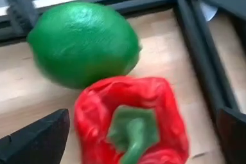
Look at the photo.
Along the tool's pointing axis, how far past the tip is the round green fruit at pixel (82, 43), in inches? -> 1.9
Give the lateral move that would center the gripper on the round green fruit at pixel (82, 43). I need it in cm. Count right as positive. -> -4.1
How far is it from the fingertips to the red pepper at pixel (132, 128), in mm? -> 17
